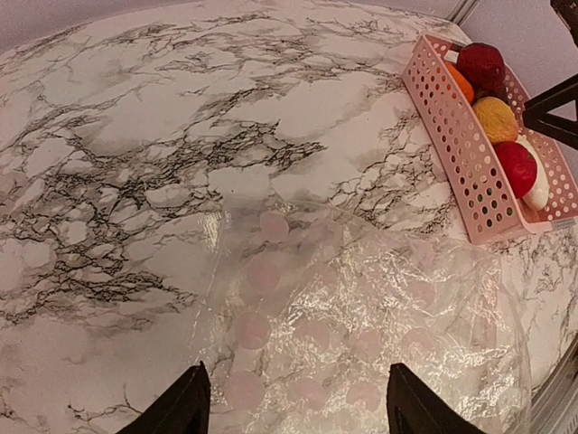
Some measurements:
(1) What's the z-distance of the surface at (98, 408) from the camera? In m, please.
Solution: About 0.171 metres from the camera.
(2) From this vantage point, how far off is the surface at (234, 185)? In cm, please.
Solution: Around 27.0 centimetres.
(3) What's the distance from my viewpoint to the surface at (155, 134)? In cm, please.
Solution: Estimated at 27.0 centimetres.
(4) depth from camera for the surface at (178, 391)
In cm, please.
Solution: Depth: 7.4 centimetres.
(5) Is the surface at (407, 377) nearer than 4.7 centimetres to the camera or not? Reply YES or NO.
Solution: NO
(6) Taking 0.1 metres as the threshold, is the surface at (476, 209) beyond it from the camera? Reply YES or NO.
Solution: YES
